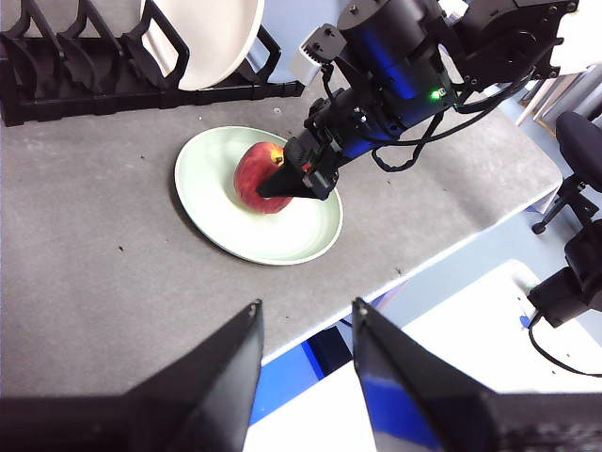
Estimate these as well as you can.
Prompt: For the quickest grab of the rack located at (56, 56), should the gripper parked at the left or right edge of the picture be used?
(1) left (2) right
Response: 1

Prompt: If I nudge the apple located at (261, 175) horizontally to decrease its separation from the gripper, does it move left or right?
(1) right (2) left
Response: 1

